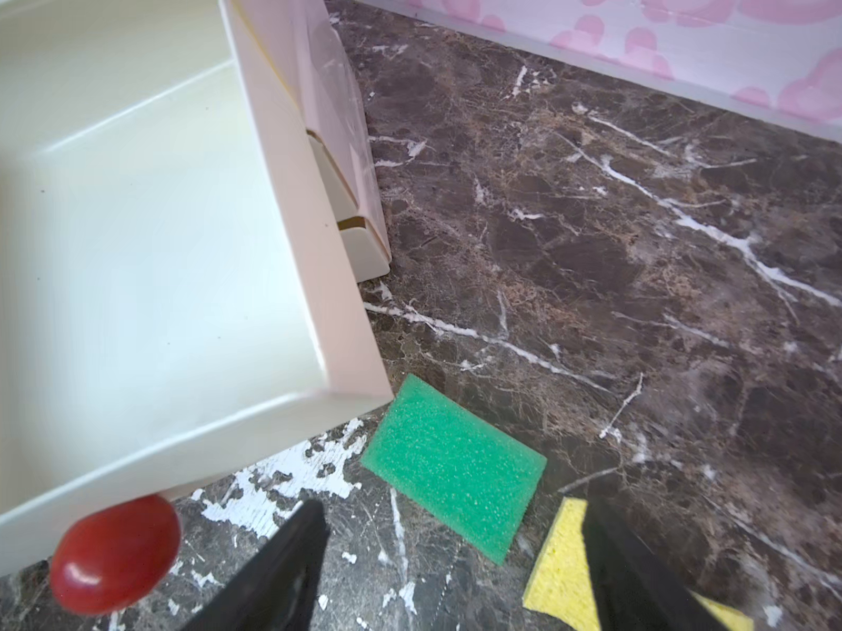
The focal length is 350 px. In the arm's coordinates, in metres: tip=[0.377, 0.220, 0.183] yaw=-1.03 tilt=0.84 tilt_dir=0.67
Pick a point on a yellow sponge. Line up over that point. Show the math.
Yellow sponge: at (559, 588)
Where the gripper would land: (485, 485)
Offset right in the image ≈ 0.043 m
Offset up in the image ≈ -0.051 m
Image right, in the arm's axes = (cos(yaw), sin(yaw)) = (cos(-1.03), sin(-1.03)) = (0.515, -0.857)
Image up, in the arm's axes = (-sin(yaw), cos(yaw)) = (0.857, 0.515)
Move = offset right × image right + offset up × image up = 0.043 × (0.515, -0.857) + (-0.051) × (0.857, 0.515) = (-0.022, -0.063) m
Target = tip + move = (0.377, 0.220) + (-0.022, -0.063) = (0.355, 0.157) m
Length of the move = √((-0.022)² + (-0.063)²) = 0.067 m
Already lined up (within 0.02 m)? 0.067 ≥ 0.02, so no
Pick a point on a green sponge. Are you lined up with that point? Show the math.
Green sponge: at (461, 467)
Where the gripper would land: (485, 485)
Offset right in the image ≈ -0.016 m
Offset up in the image ≈ 0.010 m
Image right, in the arm's axes = (cos(yaw), sin(yaw)) = (cos(-1.03), sin(-1.03)) = (0.515, -0.857)
Image up, in the arm's axes = (-sin(yaw), cos(yaw)) = (0.857, 0.515)
Move = offset right × image right + offset up × image up = -0.016 × (0.515, -0.857) + 0.010 × (0.857, 0.515) = (0.000, 0.019) m
Target = tip + move = (0.377, 0.220) + (0.000, 0.019) = (0.377, 0.239) m
Length of the move = √(0.000² + 0.019²) = 0.019 m
Lined up (within 0.02 m)? 0.019 < 0.02, so yes
